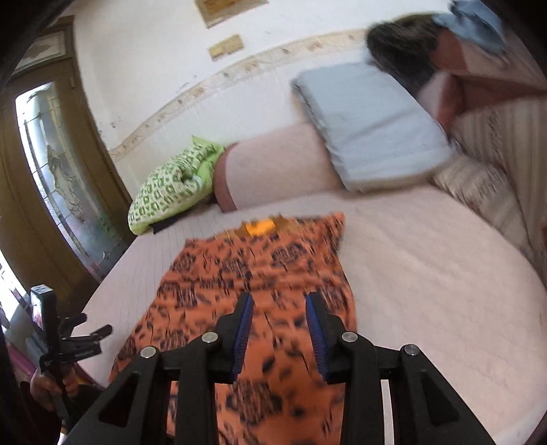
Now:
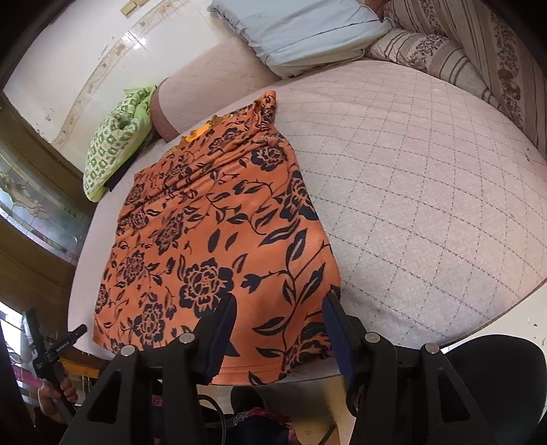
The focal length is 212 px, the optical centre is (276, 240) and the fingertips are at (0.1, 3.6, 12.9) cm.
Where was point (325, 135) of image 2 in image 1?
[383, 290]
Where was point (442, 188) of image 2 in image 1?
[460, 365]
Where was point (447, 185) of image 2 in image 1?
[464, 363]
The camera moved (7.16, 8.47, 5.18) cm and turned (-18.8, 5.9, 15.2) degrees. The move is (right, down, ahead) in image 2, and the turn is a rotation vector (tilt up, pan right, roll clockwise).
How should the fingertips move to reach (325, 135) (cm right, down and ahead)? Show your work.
In image 1: (383, 290)
Lens distortion: too large to triangulate
Estimated depth ≈ 27.4 cm
Right of the camera ≈ 7.1 cm
Down from the camera ≈ -15.2 cm
Offset = (right, down, depth) − fingertips = (7.1, -15.2, 27.4) − (0.1, 3.6, 12.9) = (7.0, -18.8, 14.5) cm
Between the fingers? no
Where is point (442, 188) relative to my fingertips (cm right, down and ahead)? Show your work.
In image 1: (460, 365)
Lens distortion: too large to triangulate
Estimated depth ≈ 16.2 cm
Right of the camera ≈ 16.9 cm
Down from the camera ≈ -5.3 cm
Offset = (right, down, depth) − fingertips = (16.9, -5.3, 16.2) − (0.1, 3.6, 12.9) = (16.8, -8.9, 3.3) cm
Between the fingers? no
